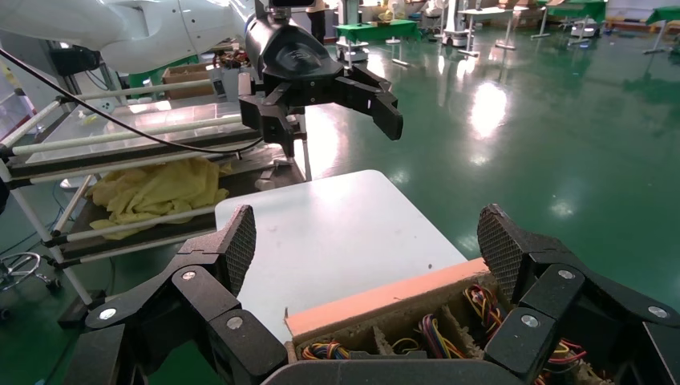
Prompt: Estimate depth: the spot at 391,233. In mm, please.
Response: 900 mm

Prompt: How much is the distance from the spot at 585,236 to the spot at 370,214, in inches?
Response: 57.9 in

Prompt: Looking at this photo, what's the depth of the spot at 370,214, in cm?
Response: 96.9 cm

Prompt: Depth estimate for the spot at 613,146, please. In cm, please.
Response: 258.0 cm

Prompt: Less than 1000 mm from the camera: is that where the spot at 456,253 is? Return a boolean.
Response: true

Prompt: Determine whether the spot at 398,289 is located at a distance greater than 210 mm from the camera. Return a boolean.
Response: true

